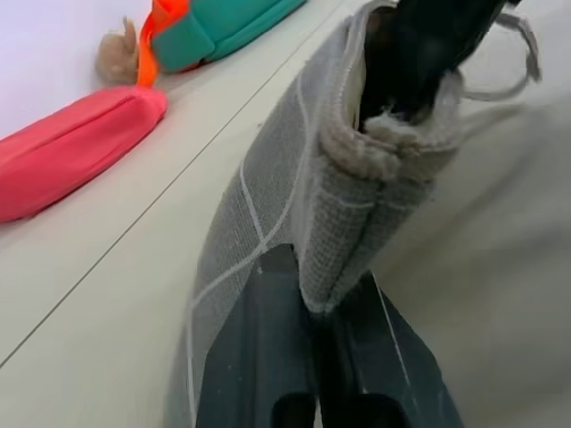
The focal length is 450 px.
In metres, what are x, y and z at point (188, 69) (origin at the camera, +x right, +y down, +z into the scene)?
(-0.129, -0.192, 0.595)

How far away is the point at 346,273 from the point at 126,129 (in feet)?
1.380

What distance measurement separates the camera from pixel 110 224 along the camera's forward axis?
315 mm

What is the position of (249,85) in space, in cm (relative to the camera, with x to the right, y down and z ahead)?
(-3.4, -12.0, 42.2)

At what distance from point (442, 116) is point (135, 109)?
0.424m

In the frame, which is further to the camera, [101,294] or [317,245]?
[101,294]

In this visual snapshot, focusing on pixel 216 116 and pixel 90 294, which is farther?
pixel 216 116

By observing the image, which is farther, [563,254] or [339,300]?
[563,254]

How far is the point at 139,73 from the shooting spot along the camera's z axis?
584 millimetres

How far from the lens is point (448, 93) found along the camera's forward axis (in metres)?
0.071

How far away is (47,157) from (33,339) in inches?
9.01

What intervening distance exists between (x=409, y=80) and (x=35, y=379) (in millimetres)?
223

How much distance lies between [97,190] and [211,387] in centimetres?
36.8

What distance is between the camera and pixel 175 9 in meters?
0.532

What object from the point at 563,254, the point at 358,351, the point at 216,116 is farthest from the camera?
the point at 216,116

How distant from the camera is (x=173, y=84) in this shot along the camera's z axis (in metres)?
0.576

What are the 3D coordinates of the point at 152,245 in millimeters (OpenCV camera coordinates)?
(-80, 19, 265)

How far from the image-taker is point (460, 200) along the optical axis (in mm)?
184

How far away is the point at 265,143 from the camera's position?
133mm

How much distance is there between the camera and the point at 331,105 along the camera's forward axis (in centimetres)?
6.3

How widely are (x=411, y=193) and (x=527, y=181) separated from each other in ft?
0.466

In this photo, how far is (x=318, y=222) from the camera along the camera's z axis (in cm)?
6.1

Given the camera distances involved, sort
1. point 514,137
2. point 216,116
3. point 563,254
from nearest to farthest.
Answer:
point 563,254 → point 514,137 → point 216,116
